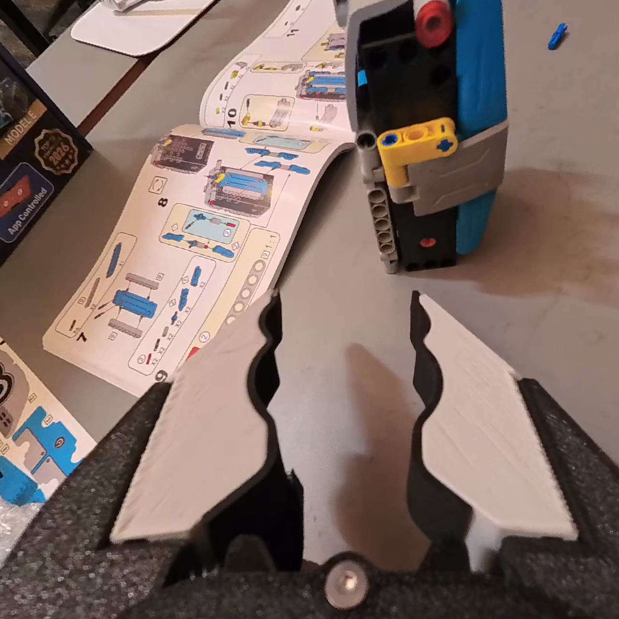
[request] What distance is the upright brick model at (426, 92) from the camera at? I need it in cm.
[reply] 11.1 cm.
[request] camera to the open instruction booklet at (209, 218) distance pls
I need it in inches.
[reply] 9.4 in.
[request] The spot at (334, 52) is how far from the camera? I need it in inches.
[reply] 11.0 in.
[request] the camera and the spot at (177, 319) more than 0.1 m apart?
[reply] Yes.
